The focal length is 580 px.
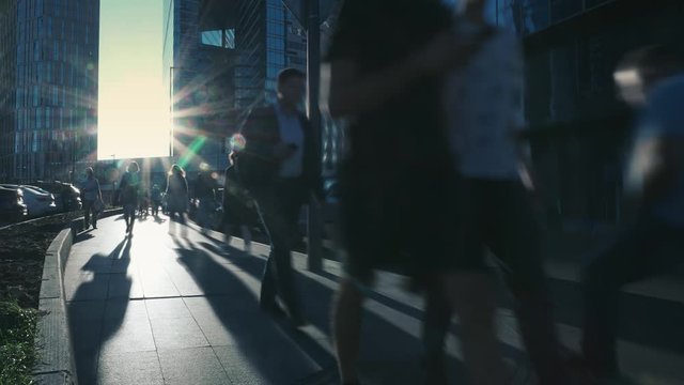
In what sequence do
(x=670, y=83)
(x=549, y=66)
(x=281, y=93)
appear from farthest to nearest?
(x=549, y=66), (x=281, y=93), (x=670, y=83)

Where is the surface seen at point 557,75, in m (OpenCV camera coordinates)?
(6.59, -3.58, 17.64)

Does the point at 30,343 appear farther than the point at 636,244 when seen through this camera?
Yes

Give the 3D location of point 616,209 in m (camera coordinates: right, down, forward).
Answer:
(7.45, 0.45, 15.66)

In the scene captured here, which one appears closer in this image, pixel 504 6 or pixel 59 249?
pixel 59 249

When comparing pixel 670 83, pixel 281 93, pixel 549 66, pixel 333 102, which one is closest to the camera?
pixel 333 102

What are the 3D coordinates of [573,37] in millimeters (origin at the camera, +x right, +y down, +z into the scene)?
(6718, -4484, 16734)

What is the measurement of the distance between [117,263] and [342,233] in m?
6.50

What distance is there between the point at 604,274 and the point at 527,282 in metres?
1.03

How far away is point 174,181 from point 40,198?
1337 centimetres

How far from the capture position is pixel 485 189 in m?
1.74

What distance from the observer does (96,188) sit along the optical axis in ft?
45.4

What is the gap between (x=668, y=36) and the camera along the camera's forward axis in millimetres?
13742

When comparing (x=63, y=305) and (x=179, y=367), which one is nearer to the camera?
(x=179, y=367)

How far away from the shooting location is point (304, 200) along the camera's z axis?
12.9 ft

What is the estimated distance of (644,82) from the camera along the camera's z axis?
2.79m

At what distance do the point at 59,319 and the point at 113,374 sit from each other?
2.97ft

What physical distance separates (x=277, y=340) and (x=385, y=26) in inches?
99.5

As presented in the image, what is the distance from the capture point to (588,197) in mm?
16719

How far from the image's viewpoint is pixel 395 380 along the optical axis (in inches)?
115

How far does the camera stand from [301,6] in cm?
686

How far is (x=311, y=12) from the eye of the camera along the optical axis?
6738 mm

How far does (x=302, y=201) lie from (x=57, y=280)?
263 centimetres
